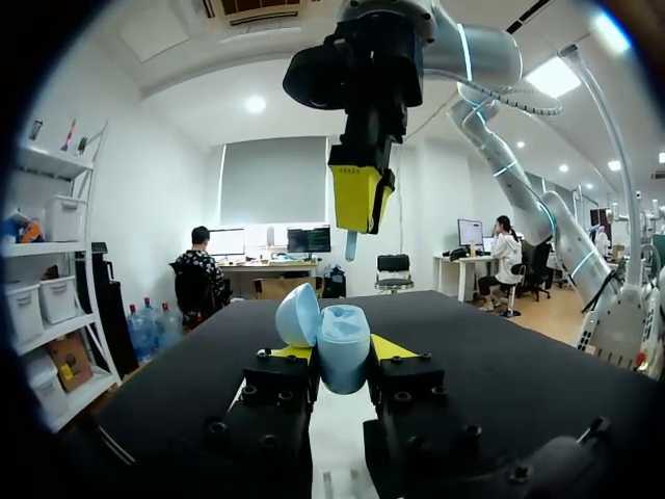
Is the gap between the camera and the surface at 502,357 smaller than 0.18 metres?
nope
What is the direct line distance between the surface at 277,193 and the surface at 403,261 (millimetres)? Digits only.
1857
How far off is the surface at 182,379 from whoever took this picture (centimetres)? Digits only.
19.9
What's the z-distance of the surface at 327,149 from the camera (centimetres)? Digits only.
284.7
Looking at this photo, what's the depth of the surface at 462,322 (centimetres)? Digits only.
39.2
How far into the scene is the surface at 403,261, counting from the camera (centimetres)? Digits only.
206.6
